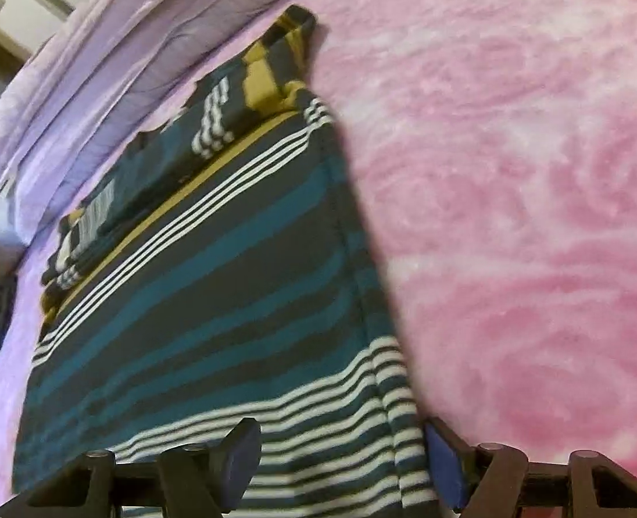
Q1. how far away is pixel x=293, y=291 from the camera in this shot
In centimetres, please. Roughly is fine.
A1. Around 21 cm.

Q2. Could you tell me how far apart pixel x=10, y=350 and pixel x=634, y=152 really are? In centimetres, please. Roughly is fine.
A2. Around 84 cm.

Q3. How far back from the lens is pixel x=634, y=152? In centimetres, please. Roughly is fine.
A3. Around 14 cm.

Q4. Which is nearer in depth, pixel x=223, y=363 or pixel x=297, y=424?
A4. Pixel x=297, y=424.

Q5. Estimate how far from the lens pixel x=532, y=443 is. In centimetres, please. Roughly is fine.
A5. Around 11 cm.

